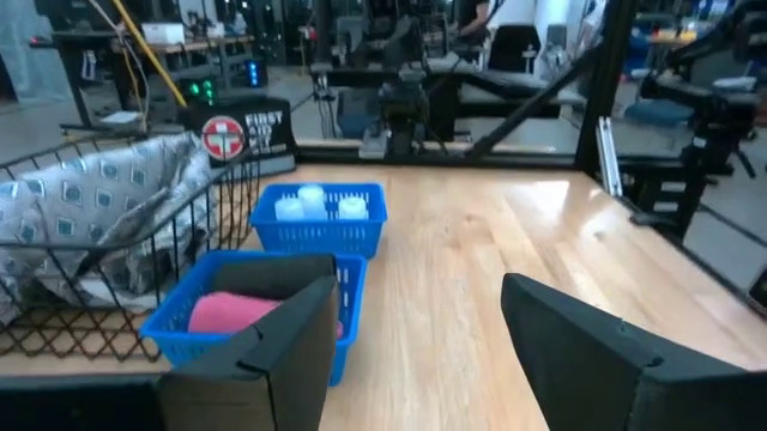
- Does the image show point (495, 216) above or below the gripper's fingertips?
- Point (495, 216) appears above the gripper's fingertips in the image.
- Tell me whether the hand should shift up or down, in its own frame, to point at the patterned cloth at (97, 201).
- It's down.
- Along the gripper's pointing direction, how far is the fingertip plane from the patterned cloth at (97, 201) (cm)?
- The patterned cloth at (97, 201) is 24.6 cm ahead.
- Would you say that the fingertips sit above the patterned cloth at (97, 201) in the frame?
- No.
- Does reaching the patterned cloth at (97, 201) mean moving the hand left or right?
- The patterned cloth at (97, 201)? left.
